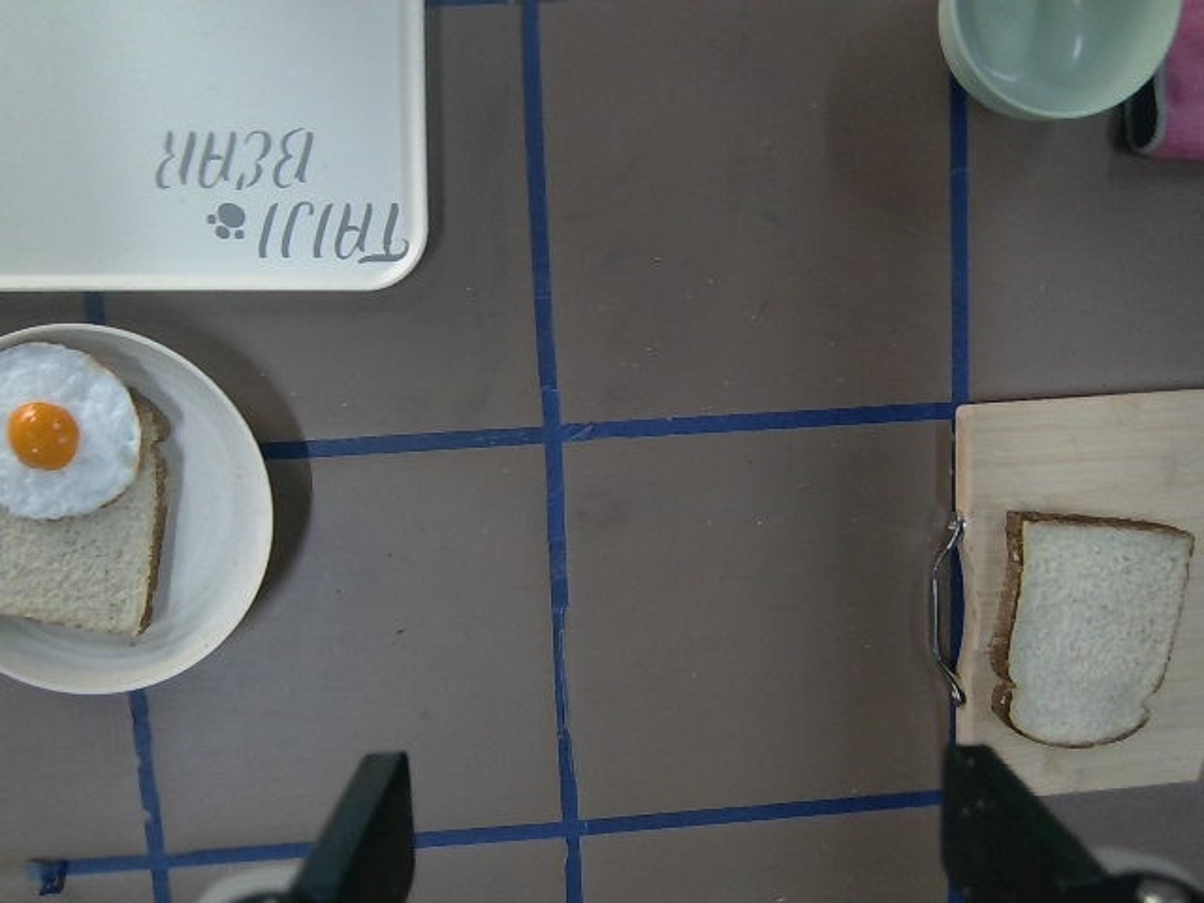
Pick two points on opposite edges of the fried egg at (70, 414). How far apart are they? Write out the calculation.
Real span: about 8.7 cm
Edges: (70, 348), (70, 514)
Apparent span = 514 - 348 = 166 px
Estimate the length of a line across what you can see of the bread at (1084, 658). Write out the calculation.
Real span: about 13.5 cm
Edges: (1075, 746), (1101, 518)
Apparent span = sqrt((1101 - 1075)^2 + (746 - 518)^2) = 229 px
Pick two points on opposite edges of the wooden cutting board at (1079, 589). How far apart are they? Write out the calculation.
Real span: about 23.7 cm
Edges: (1079, 397), (1079, 789)
Apparent span = 789 - 397 = 392 px
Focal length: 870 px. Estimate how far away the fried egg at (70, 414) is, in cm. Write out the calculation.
Distance = focal length * real span / apparent span = 870 * 8.7 / 166 = 45.6 cm
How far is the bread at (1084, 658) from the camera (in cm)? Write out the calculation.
Distance = focal length * real span / apparent span = 870 * 13.5 / 229 = 51.3 cm
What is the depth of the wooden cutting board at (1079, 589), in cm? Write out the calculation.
Distance = focal length * real span / apparent span = 870 * 23.7 / 392 = 52.6 cm
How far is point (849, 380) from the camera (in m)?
0.50
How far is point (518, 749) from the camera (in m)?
0.52
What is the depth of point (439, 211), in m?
0.48
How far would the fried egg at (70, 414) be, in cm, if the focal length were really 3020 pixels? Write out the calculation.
Distance = focal length * real span / apparent span = 3020 * 8.7 / 166 = 158.3 cm
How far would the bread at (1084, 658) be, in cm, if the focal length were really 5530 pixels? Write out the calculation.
Distance = focal length * real span / apparent span = 5530 * 13.5 / 229 = 326.0 cm
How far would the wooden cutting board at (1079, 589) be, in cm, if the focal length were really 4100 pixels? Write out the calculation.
Distance = focal length * real span / apparent span = 4100 * 23.7 / 392 = 247.9 cm
